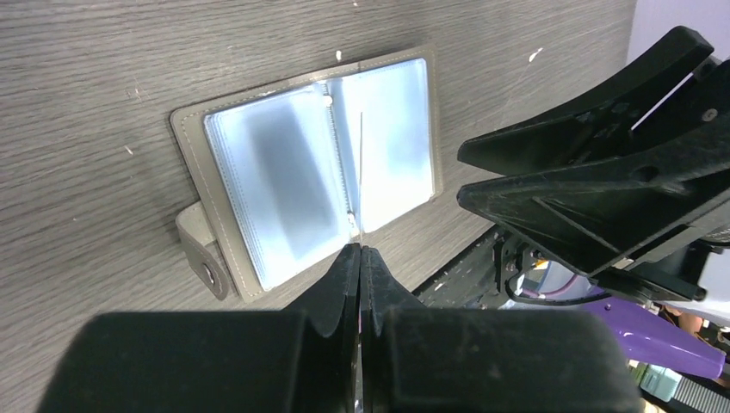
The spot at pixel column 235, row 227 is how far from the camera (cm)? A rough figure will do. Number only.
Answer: 18
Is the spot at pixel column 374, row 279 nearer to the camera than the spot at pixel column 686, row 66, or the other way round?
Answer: spot at pixel column 374, row 279
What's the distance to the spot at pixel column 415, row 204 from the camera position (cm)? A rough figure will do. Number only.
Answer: 26
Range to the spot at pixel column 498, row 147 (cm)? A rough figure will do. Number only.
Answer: 21
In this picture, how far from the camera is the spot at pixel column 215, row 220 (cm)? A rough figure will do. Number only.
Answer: 17
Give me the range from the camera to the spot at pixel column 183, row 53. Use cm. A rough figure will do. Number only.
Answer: 15
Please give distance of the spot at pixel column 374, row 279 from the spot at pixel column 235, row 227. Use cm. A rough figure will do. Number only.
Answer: 10
